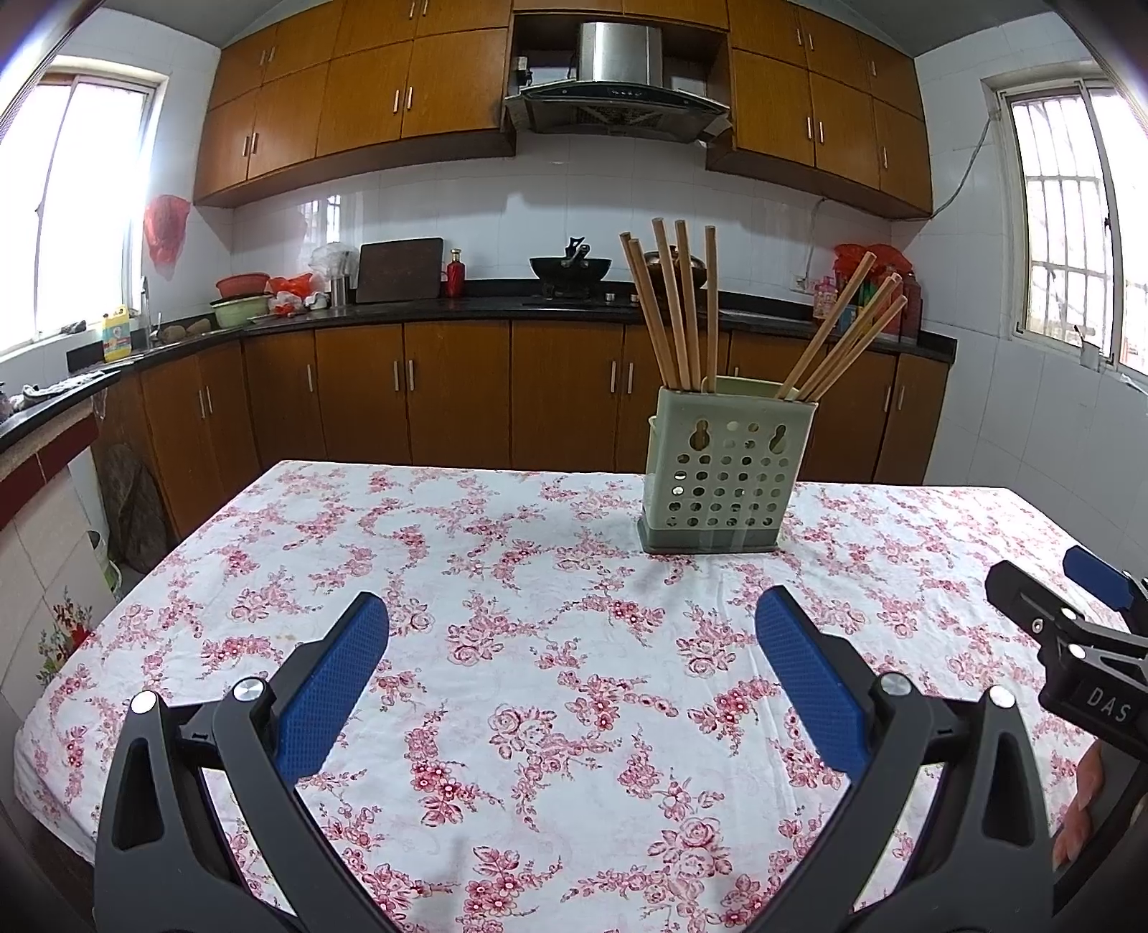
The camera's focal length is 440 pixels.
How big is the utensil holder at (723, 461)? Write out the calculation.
True size: about 15.3 cm
Edges: (717, 552), (737, 377)
Size in pixels = sqrt((737 - 717)^2 + (552 - 377)^2) = 176 px
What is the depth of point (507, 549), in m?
0.364
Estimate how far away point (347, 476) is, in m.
0.466
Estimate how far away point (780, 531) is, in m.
0.406
